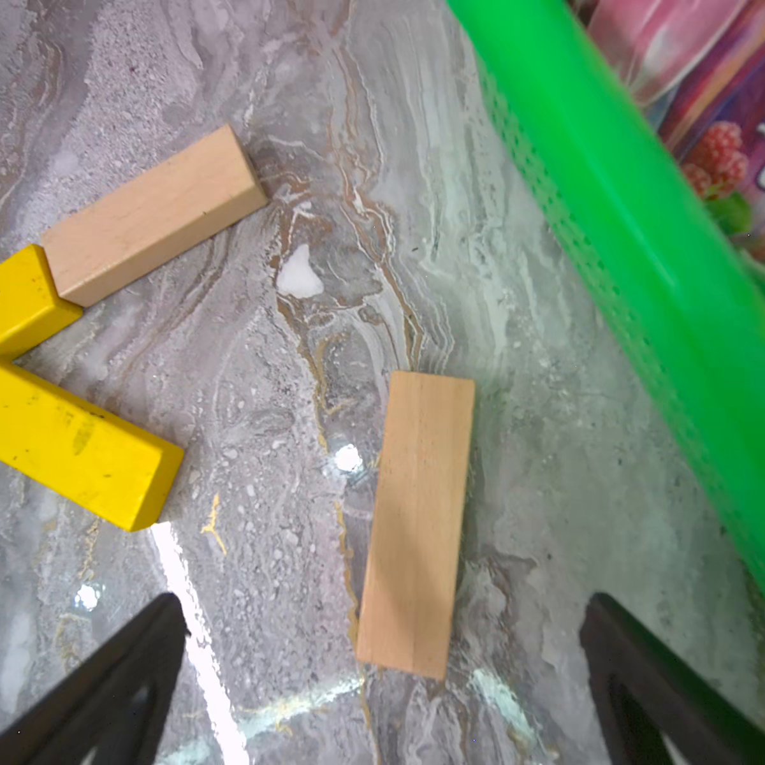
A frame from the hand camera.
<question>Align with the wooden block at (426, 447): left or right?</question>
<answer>Right for the wooden block at (426, 447).</answer>
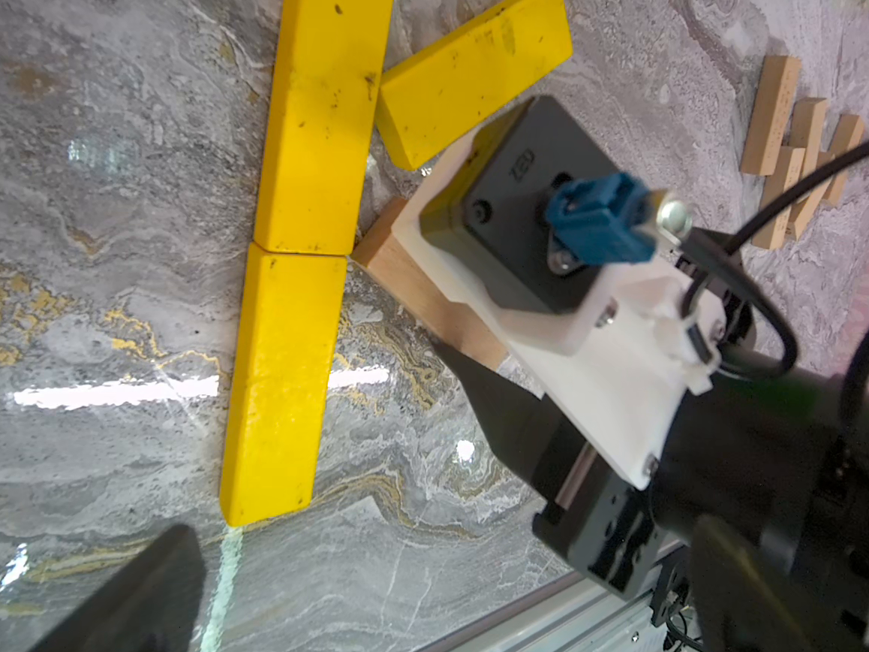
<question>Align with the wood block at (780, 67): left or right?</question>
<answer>Right for the wood block at (780, 67).</answer>
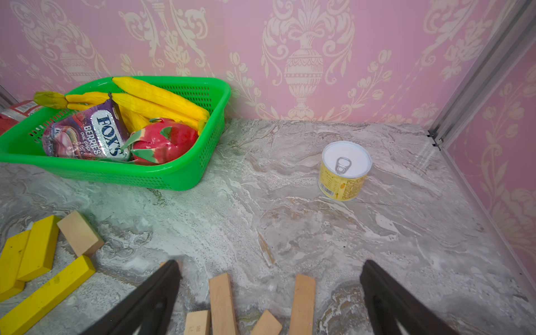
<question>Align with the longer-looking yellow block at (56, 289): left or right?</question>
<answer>Left for the longer-looking yellow block at (56, 289).</answer>
